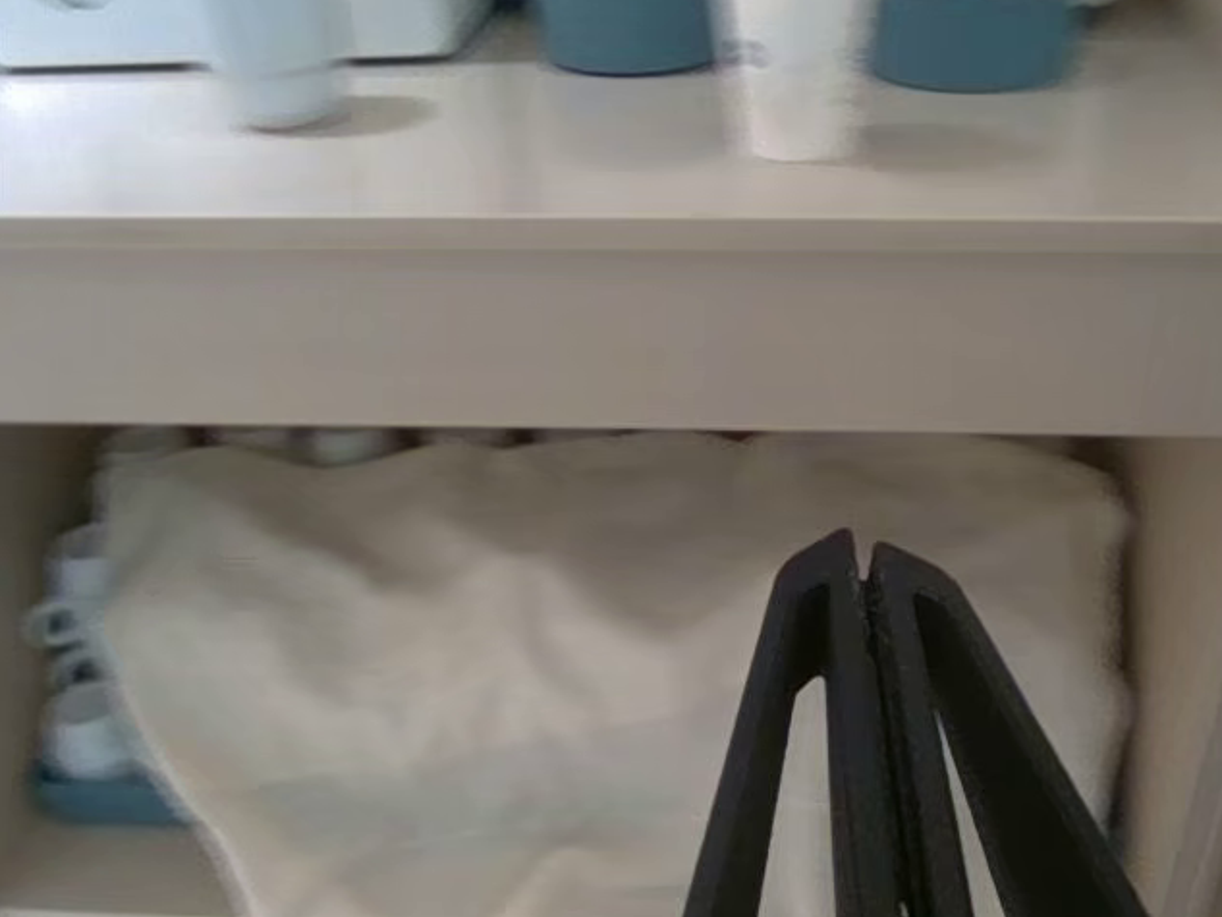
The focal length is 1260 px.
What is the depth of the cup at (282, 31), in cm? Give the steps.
True size ≈ 7.3 cm
Edges: (205, 57), (346, 11)
Apparent size = √((346 − 205)² + (57 − 11)²) = 148 px
Distance from the camera = focal length × true size ÷ apparent size = 1260 × 7.3 ÷ 148 = 62.1 cm
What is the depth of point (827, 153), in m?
0.585
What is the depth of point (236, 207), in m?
0.557
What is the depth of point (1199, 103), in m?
0.642
